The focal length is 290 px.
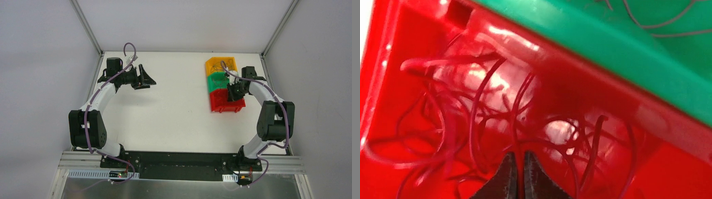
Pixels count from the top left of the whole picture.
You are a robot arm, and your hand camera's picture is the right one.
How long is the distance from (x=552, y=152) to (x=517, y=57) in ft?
0.292

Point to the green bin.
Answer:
(643, 46)

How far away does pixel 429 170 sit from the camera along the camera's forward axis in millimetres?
162

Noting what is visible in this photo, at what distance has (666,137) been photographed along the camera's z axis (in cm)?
9.1

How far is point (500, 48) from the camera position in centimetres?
8.9

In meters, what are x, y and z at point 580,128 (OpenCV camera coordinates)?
(0.024, 0.016, 0.162)

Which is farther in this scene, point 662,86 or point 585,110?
point 585,110

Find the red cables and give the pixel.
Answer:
[473,116]

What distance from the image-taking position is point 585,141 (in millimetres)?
163

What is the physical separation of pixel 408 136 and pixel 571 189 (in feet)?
0.317

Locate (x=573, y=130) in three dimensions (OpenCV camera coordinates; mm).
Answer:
(20, 17, 163)

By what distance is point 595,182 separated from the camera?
16.7 cm

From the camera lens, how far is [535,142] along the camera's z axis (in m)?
0.166

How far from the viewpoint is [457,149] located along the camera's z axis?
0.163 meters

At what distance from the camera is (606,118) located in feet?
0.521

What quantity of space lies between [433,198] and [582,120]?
0.318 feet

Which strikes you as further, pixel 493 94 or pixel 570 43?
pixel 493 94

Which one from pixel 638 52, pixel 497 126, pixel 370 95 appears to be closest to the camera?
pixel 638 52

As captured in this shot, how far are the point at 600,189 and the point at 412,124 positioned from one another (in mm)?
112
